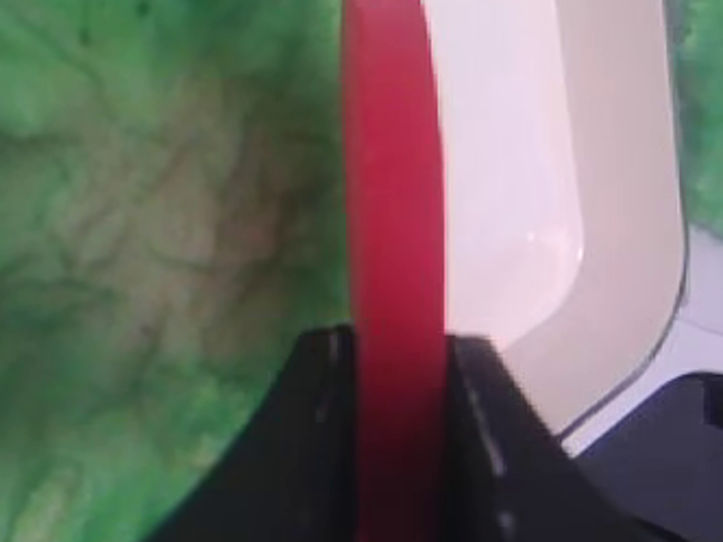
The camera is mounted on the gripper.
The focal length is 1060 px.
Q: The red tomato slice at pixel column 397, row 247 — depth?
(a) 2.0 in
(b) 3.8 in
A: b
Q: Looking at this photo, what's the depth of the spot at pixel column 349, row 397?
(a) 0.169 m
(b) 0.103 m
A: b
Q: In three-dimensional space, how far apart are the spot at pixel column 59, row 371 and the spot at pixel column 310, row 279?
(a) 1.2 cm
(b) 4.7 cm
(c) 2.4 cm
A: b
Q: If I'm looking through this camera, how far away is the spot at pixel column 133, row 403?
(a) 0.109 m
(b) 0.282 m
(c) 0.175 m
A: c
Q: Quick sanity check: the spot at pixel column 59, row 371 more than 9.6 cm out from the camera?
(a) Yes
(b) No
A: a
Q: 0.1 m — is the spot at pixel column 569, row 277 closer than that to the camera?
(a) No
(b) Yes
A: a
